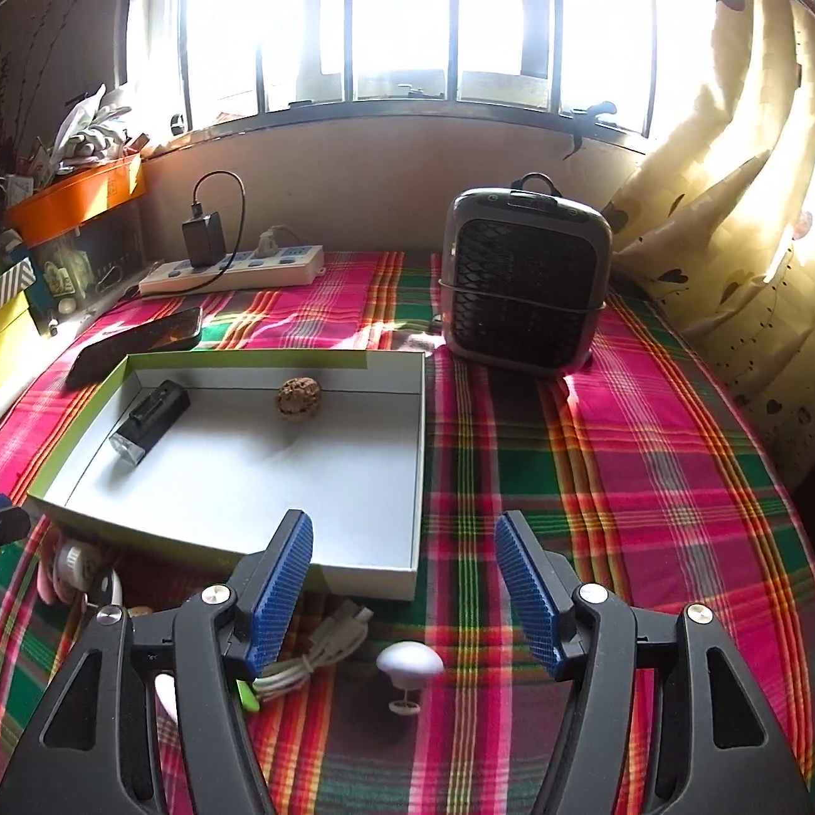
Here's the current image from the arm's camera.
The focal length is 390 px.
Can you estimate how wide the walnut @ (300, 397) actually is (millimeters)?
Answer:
28 millimeters wide.
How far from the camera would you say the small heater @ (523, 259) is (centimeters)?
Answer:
Looks like 22.5 centimeters.
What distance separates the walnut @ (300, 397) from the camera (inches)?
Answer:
Approximately 9.0 inches.
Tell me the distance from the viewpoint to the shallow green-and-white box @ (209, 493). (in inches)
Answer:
I'd estimate 8.0 inches.
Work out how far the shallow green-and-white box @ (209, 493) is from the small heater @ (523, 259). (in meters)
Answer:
About 0.241 meters apart.
